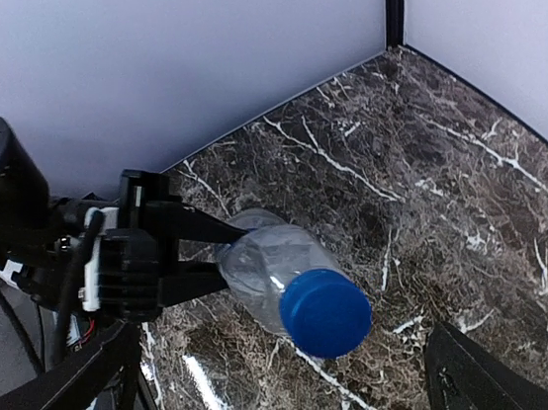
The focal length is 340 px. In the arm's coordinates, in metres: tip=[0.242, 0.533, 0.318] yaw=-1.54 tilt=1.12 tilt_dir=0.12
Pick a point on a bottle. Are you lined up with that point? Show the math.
Bottle: at (288, 295)
Where the gripper would land if lowered straight down: (330, 385)
Offset right in the image: about 0.000 m
Offset up in the image: about 0.020 m
Image right, in the arm's axes = (cos(yaw), sin(yaw)) = (cos(-1.54), sin(-1.54)) = (0.031, -1.000)
Image up, in the arm's axes = (-sin(yaw), cos(yaw)) = (1.000, 0.031)
Move = offset right * image right + offset up * image up = 0.000 * (0.031, -1.000) + 0.020 * (1.000, 0.031) = (0.020, 0.001) m
Goal = tip + move = (0.242, 0.533) + (0.020, 0.001) = (0.262, 0.534) m
Distance to move = sqrt(0.020^2 + 0.001^2) = 0.02002 m
Lined up (within 0.02 m)? 0.02002 >= 0.02, so no
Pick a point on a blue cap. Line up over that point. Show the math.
Blue cap: at (325, 310)
Where the gripper would land if lowered straight down: (330, 385)
Offset right in the image: about 0.012 m
Offset up in the image: about 0.014 m
Image right, in the arm's axes = (cos(yaw), sin(yaw)) = (cos(-1.54), sin(-1.54)) = (0.031, -1.000)
Image up, in the arm's axes = (-sin(yaw), cos(yaw)) = (1.000, 0.031)
Move = offset right * image right + offset up * image up = 0.012 * (0.031, -1.000) + 0.014 * (1.000, 0.031) = (0.014, -0.012) m
Goal = tip + move = (0.242, 0.533) + (0.014, -0.012) = (0.256, 0.521) m
Distance to move = sqrt(0.014^2 + (-0.012)^2) = 0.018 m
Lined up to begin with (within 0.02 m)? 0.018 < 0.02, so yes
